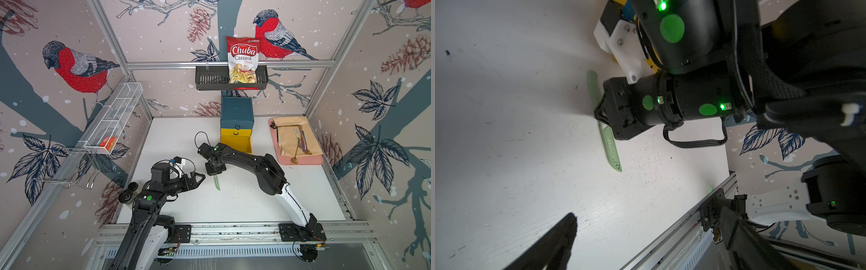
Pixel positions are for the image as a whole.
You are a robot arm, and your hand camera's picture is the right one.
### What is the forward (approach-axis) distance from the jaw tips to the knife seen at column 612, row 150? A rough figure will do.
about 17 cm

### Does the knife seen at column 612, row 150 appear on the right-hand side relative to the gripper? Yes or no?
no

